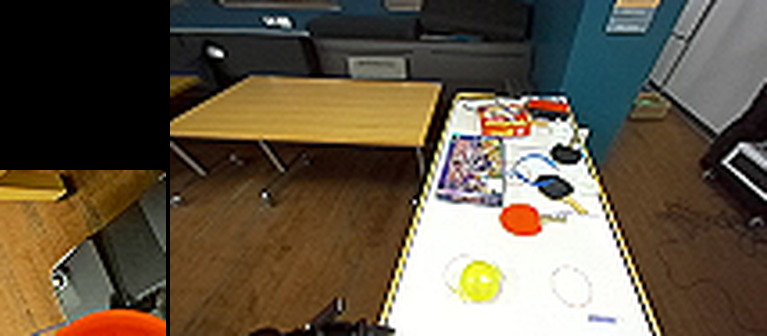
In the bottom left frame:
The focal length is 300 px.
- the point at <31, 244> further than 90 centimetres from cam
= yes
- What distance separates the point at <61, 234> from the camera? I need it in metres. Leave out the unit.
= 1.326
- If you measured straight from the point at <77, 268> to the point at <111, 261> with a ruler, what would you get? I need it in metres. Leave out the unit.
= 0.108
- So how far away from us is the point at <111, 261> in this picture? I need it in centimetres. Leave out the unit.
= 85.7
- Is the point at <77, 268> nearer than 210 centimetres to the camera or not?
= yes
